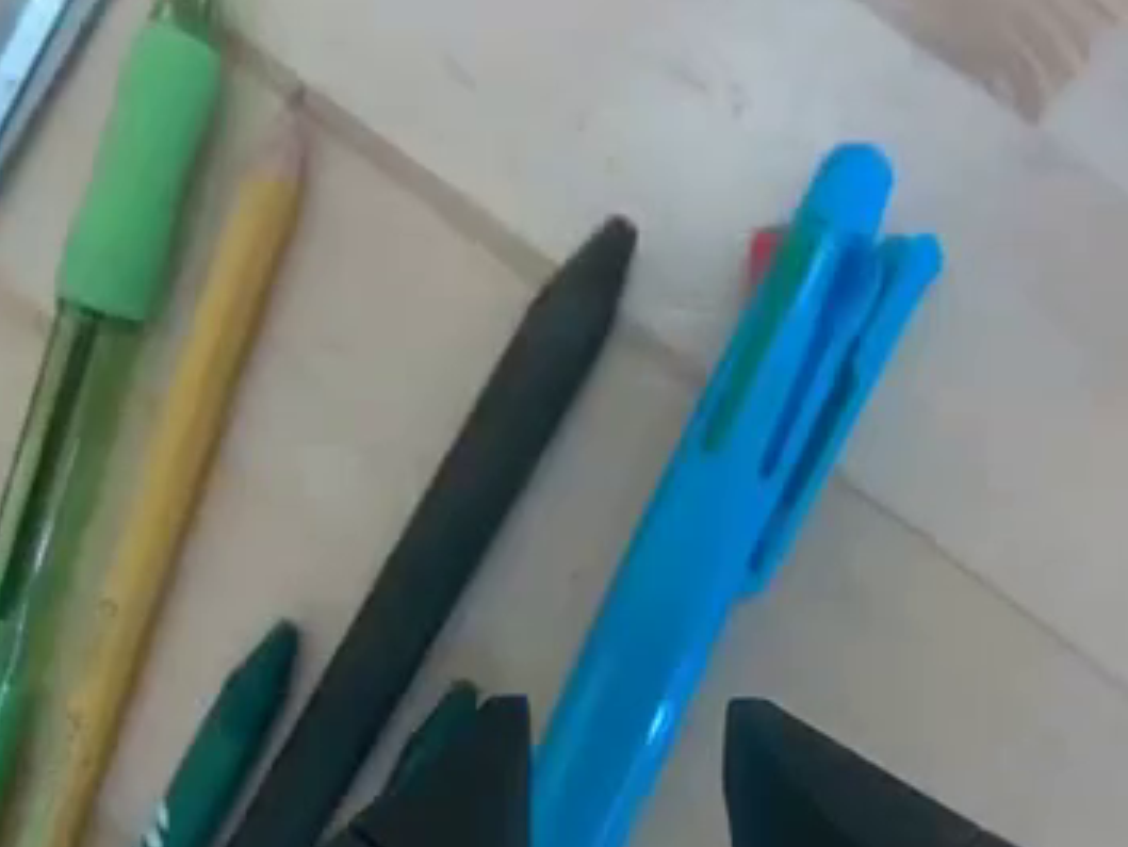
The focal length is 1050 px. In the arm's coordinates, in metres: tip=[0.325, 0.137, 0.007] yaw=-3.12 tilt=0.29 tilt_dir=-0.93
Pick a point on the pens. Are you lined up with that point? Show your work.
Pens: at (720, 554)
Where the gripper would land: (638, 709)
Error right in the picture ≈ 0.009 m
Error up in the picture ≈ 0.019 m
Picture right, in the arm's axes = (cos(yaw), sin(yaw)) = (cos(-3.12), sin(-3.12)) = (-1.000, -0.022)
Picture up, in the arm's axes = (-sin(yaw), cos(yaw)) = (0.022, -1.000)
Move = error right · picture right + error up · picture up = 0.009 · (-1.000, -0.022) + 0.019 · (0.022, -1.000) = (-0.009, -0.019) m
Target = tip + move = (0.325, 0.137) + (-0.009, -0.019) = (0.316, 0.118) m
Distance to move = √((-0.009)² + (-0.019)²) = 0.021 m
Lined up (within 0.02 m)? 0.021 ≥ 0.02, so no
